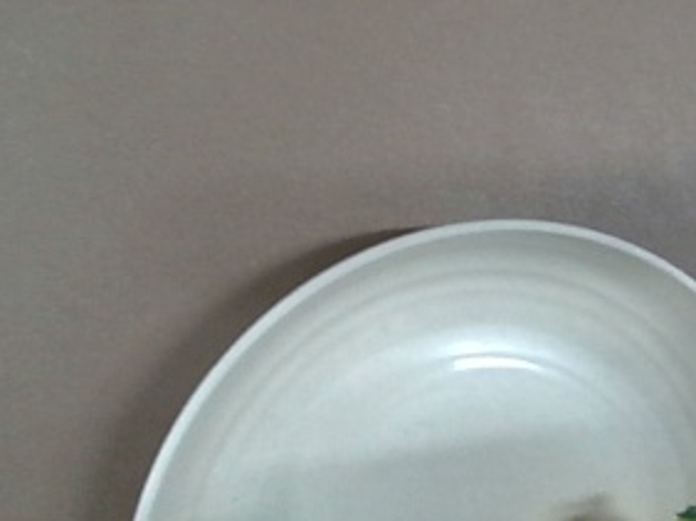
Q: Please tell me the depth of the spot at 573,8 as seen from the camera. Reply in plain English.
A: 27.5 cm from the camera.
Q: Camera distance of the spot at 393,48? Reply in plain English.
A: The depth is 26.5 cm.
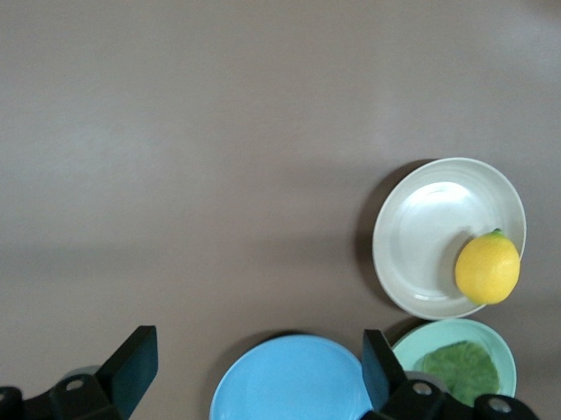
Q: Please tell me the depth of the spot at 169,25 as seen from the camera. Reply in plain English.
A: 36.8 cm from the camera.
Q: Camera distance of the spot at 35,196? Reply in plain English.
A: The depth is 37.1 cm.
